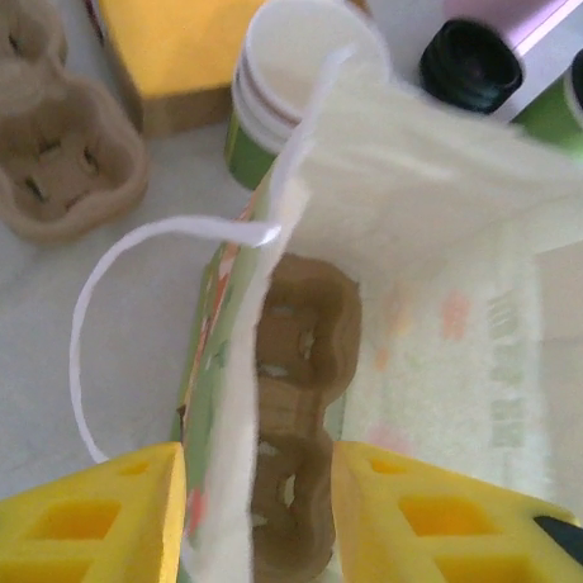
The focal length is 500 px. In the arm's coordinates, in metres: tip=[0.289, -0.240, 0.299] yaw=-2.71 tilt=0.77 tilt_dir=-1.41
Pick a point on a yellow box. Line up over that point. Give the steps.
Yellow box: at (179, 38)
Spot straight below the gripper: (156, 437)
Offset right in the picture ≈ 0.001 m
Offset up in the picture ≈ 0.301 m
Picture right, in the arm's axes = (cos(yaw), sin(yaw)) = (cos(-2.71), sin(-2.71)) = (-0.908, -0.418)
Picture up, in the arm's axes = (-sin(yaw), cos(yaw)) = (0.418, -0.908)
Move = offset right × picture right + offset up × picture up = 0.001 × (-0.908, -0.418) + 0.301 × (0.418, -0.908) = (0.125, -0.274) m
New position = tip + move = (0.289, -0.240) + (0.125, -0.274) = (0.414, -0.514) m
Distance to move = √(0.125² + (-0.274)²) = 0.301 m
Lined up before the move (within 0.02 m)? 0.301 ≥ 0.02, so no
